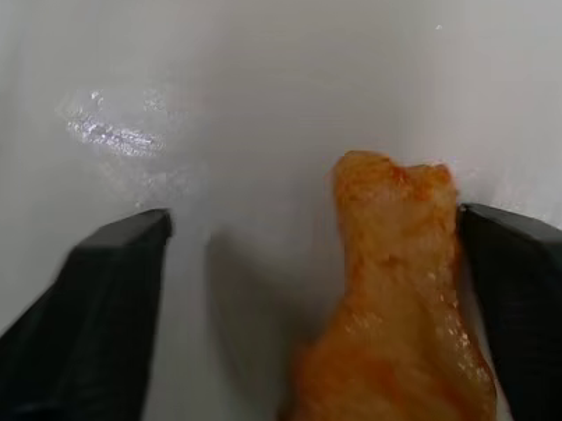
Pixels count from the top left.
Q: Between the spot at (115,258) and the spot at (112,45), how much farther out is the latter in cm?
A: 4.6 cm.
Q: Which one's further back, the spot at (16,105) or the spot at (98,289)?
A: The spot at (16,105).
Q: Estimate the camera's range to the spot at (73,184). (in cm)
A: 11.5 cm.
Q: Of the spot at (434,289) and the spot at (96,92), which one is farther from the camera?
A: The spot at (96,92).
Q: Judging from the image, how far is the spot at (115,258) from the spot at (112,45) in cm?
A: 6.5 cm.
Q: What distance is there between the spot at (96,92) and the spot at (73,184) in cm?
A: 2.1 cm.
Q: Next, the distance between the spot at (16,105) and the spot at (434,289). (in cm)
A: 9.6 cm.
